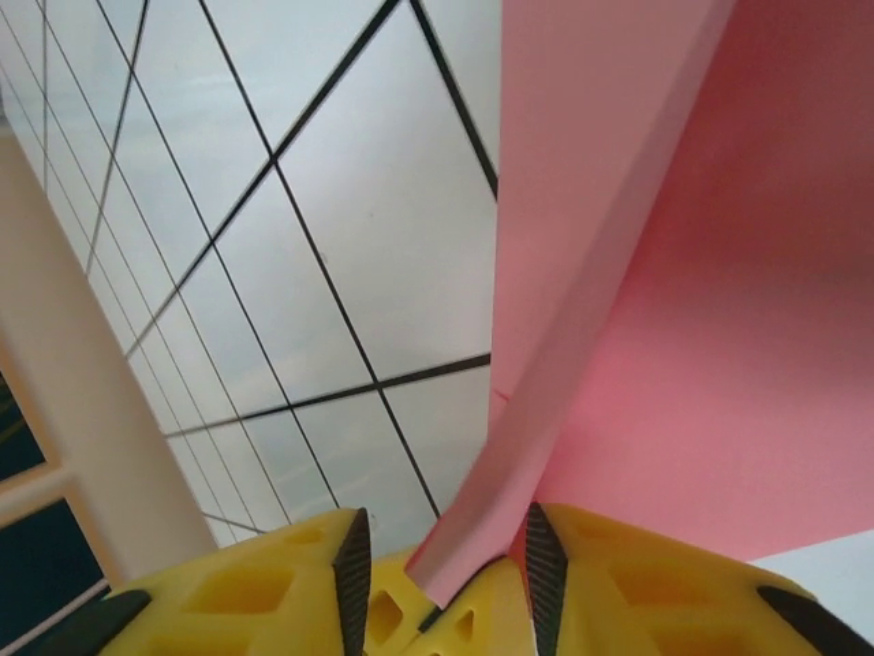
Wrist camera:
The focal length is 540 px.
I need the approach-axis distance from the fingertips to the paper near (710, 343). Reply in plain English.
The axial distance from the jaws to the paper near (710, 343) is 31 millimetres.
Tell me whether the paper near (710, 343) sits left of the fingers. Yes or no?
no
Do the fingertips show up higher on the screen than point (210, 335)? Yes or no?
No.
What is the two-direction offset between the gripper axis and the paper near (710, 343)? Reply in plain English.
Aligning the claw with the paper near (710, 343) in the end effector's frame takes 55 millimetres to the right and 21 millimetres up.
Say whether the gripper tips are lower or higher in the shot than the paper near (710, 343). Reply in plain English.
The gripper tips are lower in the shot.
